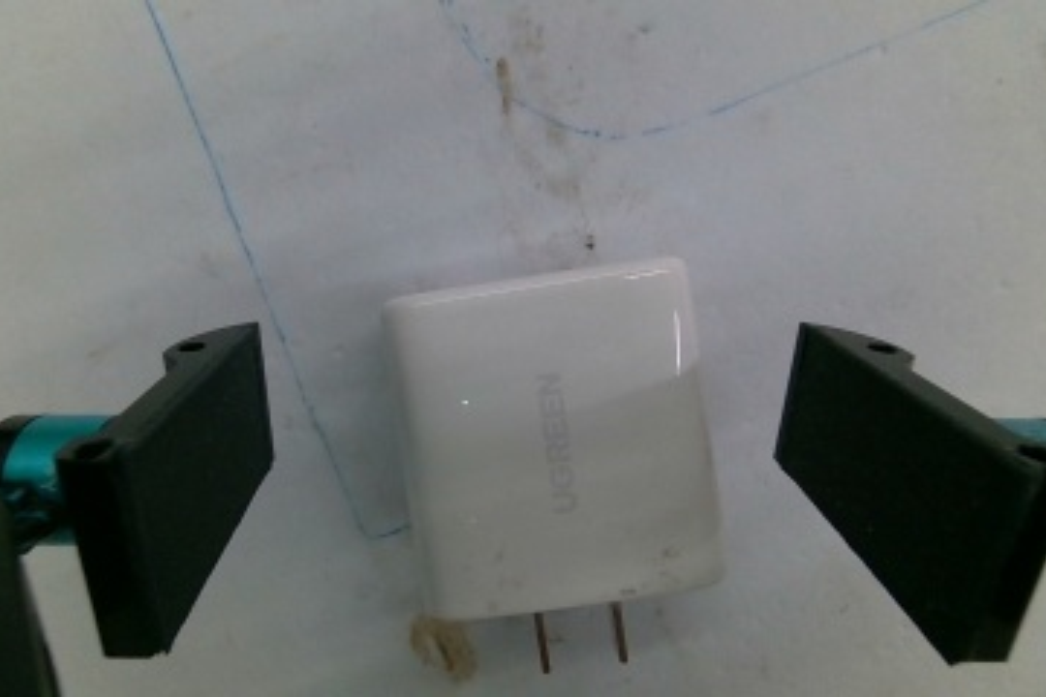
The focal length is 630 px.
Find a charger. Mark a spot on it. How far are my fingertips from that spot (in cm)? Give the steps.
Where the fingertips would meet: at (521, 390), depth ≈ 11.4 cm
Charger: at (559, 477), depth ≈ 9.1 cm
Ahead = object depth - fingertip depth = 9.1 - 11.4 = -2.3 cm
Right of the fingertips ≈ 0.4 cm
Down from the fingertips ≈ 1.1 cm
Distance = √(ahead² + right² + down²) = √((-2.3)² + 0.4² + 1.1²) = 2.6 cm
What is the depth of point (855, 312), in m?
0.12
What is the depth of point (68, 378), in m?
0.12
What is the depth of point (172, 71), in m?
0.12
